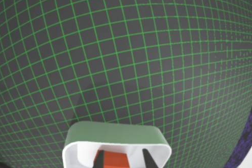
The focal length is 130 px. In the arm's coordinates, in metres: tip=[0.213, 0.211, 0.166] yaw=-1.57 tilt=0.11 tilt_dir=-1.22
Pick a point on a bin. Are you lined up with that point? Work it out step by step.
Bin: pixel (112, 136)
Going straight down, the gripper lands at: (112, 104)
Offset right in the picture ≈ -0.005 m
Offset up in the picture ≈ -0.039 m
Picture right, in the arm's axes = (cos(yaw), sin(yaw)) = (cos(-1.57), sin(-1.57)) = (0.001, -1.000)
Picture up, in the arm's axes = (-sin(yaw), cos(yaw)) = (1.000, 0.001)
Move = offset right × picture right + offset up × picture up = -0.005 × (0.001, -1.000) + (-0.039) × (1.000, 0.001) = (-0.039, 0.005) m
Target = tip + move = (0.213, 0.211) + (-0.039, 0.005) = (0.174, 0.216) m
Length of the move = √((-0.039)² + 0.005²) = 0.039 m
Lined up (within 0.02 m)? 0.039 ≥ 0.02, so no
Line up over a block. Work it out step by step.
Block: pixel (114, 164)
Going straight down, the gripper lands at: (112, 104)
Offset right in the picture ≈ -0.001 m
Offset up in the picture ≈ -0.114 m
Picture right, in the arm's axes = (cos(yaw), sin(yaw)) = (cos(-1.57), sin(-1.57)) = (0.001, -1.000)
Picture up, in the arm's axes = (-sin(yaw), cos(yaw)) = (1.000, 0.001)
Move = offset right × picture right + offset up × picture up = -0.001 × (0.001, -1.000) + (-0.114) × (1.000, 0.001) = (-0.114, 0.001) m
Target = tip + move = (0.213, 0.211) + (-0.114, 0.001) = (0.099, 0.212) m
Length of the move = √((-0.114)² + 0.001²) = 0.114 m
Lined up before the move (within 0.02 m)? 0.114 ≥ 0.02, so no
